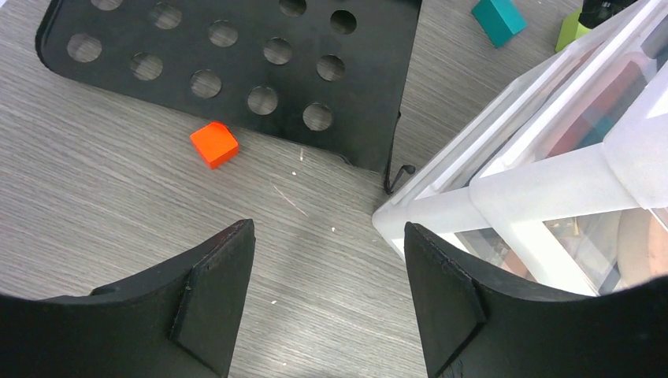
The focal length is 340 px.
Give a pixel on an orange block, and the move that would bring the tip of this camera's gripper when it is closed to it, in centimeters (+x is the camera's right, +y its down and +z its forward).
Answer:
[214,143], offset (-8.3, -5.2, 9.3)

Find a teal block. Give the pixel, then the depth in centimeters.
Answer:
(498, 18), 34.2 centimeters

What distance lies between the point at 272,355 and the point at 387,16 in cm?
28.9

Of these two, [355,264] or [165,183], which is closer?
[165,183]

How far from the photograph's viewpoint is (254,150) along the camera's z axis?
0.273 m

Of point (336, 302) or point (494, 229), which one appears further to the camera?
point (336, 302)

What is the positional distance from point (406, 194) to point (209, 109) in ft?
0.534

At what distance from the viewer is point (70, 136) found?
0.240 metres

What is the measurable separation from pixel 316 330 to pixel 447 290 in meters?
0.191

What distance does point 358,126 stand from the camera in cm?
26.8

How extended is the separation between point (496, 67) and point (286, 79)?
232 millimetres

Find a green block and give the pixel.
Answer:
(573, 29)

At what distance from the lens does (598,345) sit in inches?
1.76

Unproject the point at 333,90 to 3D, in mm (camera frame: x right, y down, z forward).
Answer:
(0, -79, 268)

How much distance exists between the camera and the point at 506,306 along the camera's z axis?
0.062 metres

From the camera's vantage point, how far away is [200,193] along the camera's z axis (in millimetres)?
256

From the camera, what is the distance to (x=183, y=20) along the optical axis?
25.6 cm

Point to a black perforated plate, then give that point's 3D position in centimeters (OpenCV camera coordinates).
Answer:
[236,71], at (-7.3, -9.1, 25.7)

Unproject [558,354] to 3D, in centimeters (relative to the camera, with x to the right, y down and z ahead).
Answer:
(3.5, 2.5, 5.2)

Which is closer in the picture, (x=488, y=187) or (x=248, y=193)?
(x=488, y=187)

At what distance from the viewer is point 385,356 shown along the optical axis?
270 mm
